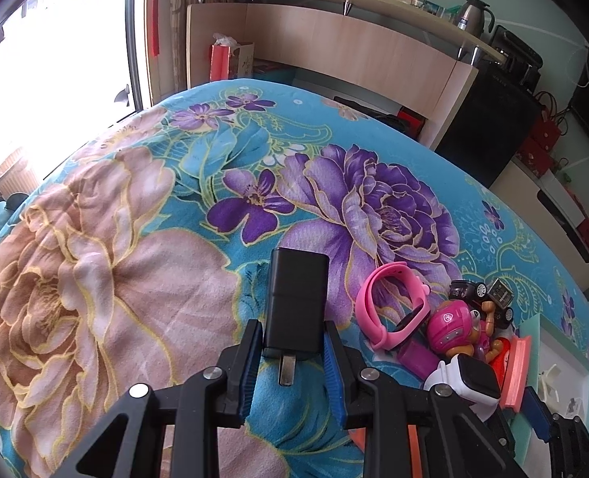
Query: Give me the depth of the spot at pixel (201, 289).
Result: The spot at pixel (201, 289) sits about 14.0 centimeters away.
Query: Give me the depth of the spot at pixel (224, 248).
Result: The spot at pixel (224, 248) sits about 16.2 centimeters away.
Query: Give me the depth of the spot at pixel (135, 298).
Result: The spot at pixel (135, 298) sits about 12.6 centimeters away.
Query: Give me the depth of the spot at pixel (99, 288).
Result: The spot at pixel (99, 288) sits about 12.2 centimeters away.
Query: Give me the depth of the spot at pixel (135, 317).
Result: The spot at pixel (135, 317) sits about 11.9 centimeters away.
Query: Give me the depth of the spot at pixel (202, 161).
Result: The spot at pixel (202, 161) sits about 20.5 centimeters away.
